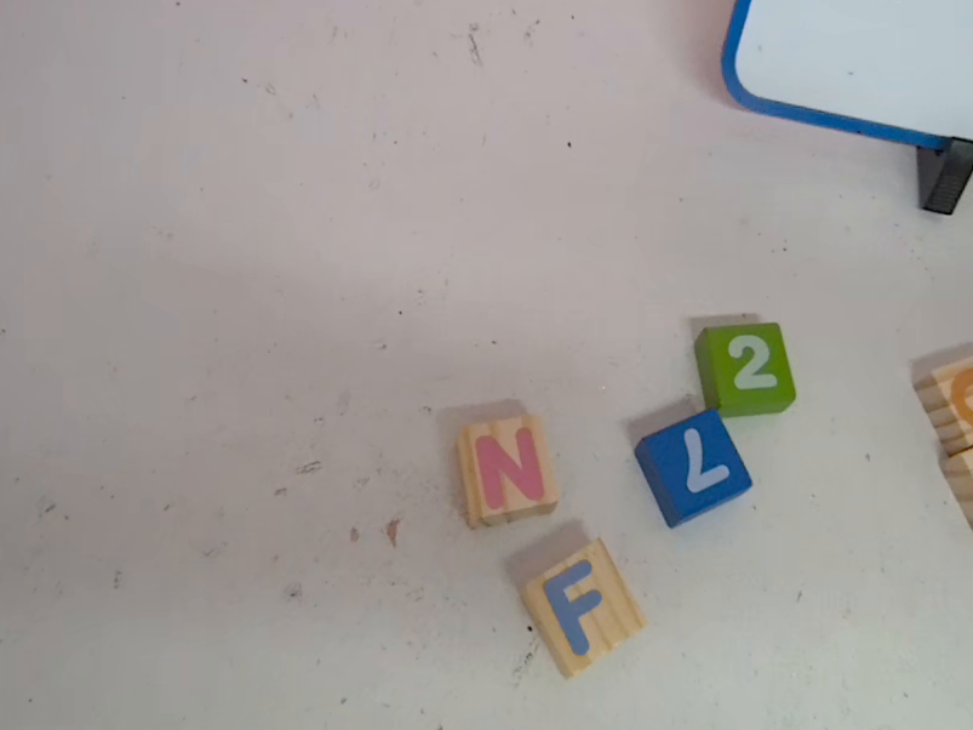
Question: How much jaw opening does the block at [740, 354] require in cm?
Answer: 3.3 centimetres

